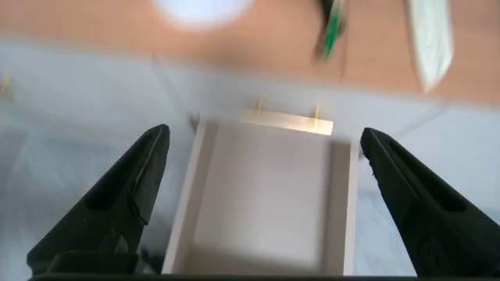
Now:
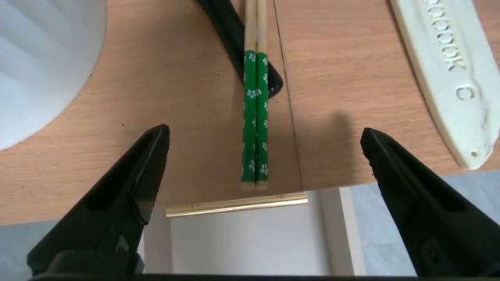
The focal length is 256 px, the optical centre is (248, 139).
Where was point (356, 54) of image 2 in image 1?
[384, 24]
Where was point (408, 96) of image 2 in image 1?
[407, 52]
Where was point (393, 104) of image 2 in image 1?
[398, 54]
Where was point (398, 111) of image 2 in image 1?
[400, 58]
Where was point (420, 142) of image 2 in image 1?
[408, 75]
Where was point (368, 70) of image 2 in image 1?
[388, 34]
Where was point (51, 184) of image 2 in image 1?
[208, 45]
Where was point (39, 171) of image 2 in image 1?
[203, 38]
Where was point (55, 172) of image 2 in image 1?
[211, 41]
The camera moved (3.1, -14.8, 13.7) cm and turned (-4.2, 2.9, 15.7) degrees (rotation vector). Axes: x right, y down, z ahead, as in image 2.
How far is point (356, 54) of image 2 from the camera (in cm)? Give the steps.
Match in image 1: (384, 24)
Lens distortion: small
Corrected for the turn = (384, 24) rotated by (4.2, -2.9, -15.7) degrees = (334, -28)
Shift in y = -28 - 54 = -82 px
Pixels from centre = -28 - 139 = -167 px
Depth = (focal length * move down - pixels from centre * move ahead) / shift = (256 * (-14.8) - (-167) * 13.7) / (-82) = (-3788.8 - (-2287.9)) / (-82) = -1500.9 / (-82) = 18.3 cm
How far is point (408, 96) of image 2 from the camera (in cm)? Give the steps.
Match in image 1: (407, 52)
Lens distortion: small
Corrected for the turn = (407, 52) rotated by (4.2, -2.9, -15.7) degrees = (363, -5)
Shift in y = -5 - 96 = -101 px
Pixels from centre = -5 - 139 = -144 px
Depth = (focal length * move down - pixels from centre * move ahead) / shift = (256 * (-14.8) - (-144) * 13.7) / (-101) = (-3788.8 - (-1972.8)) / (-101) = -1816 / (-101) = 18.0 cm
